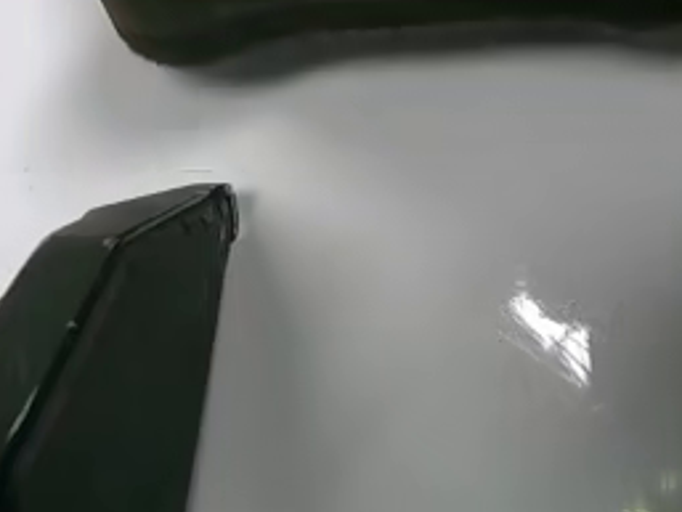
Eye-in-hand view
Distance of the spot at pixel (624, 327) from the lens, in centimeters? ~10.3 cm.
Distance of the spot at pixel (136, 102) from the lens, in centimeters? ~11.9 cm.
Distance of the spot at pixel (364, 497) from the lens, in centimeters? ~10.1 cm.
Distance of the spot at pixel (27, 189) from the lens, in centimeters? ~11.6 cm.
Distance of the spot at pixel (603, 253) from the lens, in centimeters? ~10.7 cm.
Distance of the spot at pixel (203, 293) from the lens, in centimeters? ~9.9 cm.
